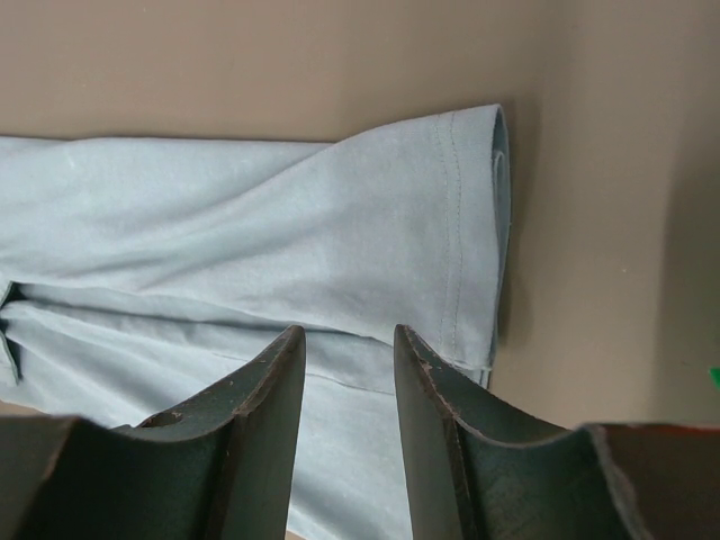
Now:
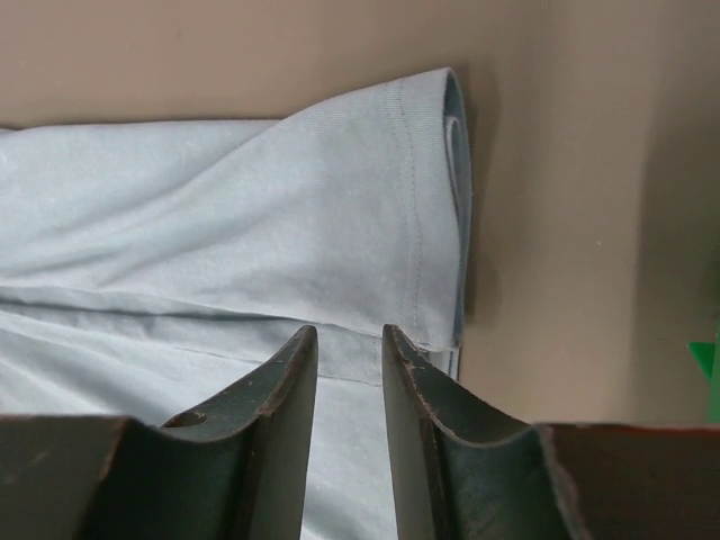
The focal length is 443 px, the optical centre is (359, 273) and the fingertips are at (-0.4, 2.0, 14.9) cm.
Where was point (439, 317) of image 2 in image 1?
[477, 336]
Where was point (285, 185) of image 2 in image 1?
[333, 203]
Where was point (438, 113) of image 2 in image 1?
[487, 144]
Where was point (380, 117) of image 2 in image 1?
[431, 145]
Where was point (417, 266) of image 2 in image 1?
[457, 286]
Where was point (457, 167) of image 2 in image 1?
[499, 196]
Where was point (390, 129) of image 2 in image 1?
[440, 157]
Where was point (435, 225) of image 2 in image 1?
[477, 248]
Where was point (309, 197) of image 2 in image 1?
[356, 215]
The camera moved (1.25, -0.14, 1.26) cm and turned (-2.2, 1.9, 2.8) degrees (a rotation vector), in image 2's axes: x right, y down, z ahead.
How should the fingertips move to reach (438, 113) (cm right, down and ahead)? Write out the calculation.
In image 1: (487, 144)
Lens distortion: small
Without the rotation = (487, 144) rotated by (2.2, -1.9, -2.8) degrees = (466, 121)
Shift in x = 466 − 438 = 28 px
Pixels from centre = 466 − 359 = 107 px
Depth = (focal length × move right − pixels from centre × move ahead) / shift = (443 × 1.25 − 107 × 1.26) / 28 = (553.75 − 134.82) / 28 = 418.93 / 28 = 15.0 cm
Right of the camera = (x − centre x) × depth / focal length = (438 − 359) × 15.0 / 443 = 2.7 cm
Down from the camera = (y − centre y) × depth / focal length = (113 − 273) × 15.0 / 443 = -5.4 cm
Offset = (right, down, depth) − fingertips = (2.7, -5.4, 15.0) − (-0.4, 2.0, 14.9) = (3.1, -7.4, 0.1) cm
If I closed now, would that point be between the fingertips? no
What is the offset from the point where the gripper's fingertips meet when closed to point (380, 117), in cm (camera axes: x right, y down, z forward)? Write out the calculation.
In image 1: (431, 145)
Lens distortion: small
Without the rotation = (431, 145) rotated by (2.2, -1.9, -2.8) degrees = (410, 124)
Shift in x = 410 − 380 = 30 px
Pixels from centre = 410 − 359 = 51 px
Depth = (focal length × move right − pixels from centre × move ahead) / shift = (443 × 1.25 − 51 × 1.26) / 30 = (553.75 − 64.26) / 30 = 489.49 / 30 = 16.3 cm
Right of the camera = (x − centre x) × depth / focal length = (380 − 359) × 16.3 / 443 = 0.8 cm
Down from the camera = (y − centre y) × depth / focal length = (117 − 273) × 16.3 / 443 = -5.7 cm
Offset = (right, down, depth) − fingertips = (0.8, -5.7, 16.3) − (-0.4, 2.0, 14.9) = (1.2, -7.7, 1.4) cm
If I closed now, would that point be between the fingertips? no
